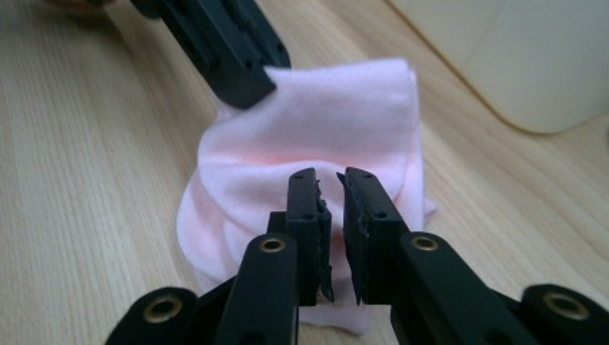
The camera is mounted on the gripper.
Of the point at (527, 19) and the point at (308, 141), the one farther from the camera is the point at (527, 19).
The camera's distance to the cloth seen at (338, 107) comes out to 4.4 in.
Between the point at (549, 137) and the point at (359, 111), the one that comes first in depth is the point at (359, 111).
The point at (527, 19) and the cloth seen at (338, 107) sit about 3.9 in from each other.
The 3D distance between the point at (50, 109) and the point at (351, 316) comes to 6.7 in.
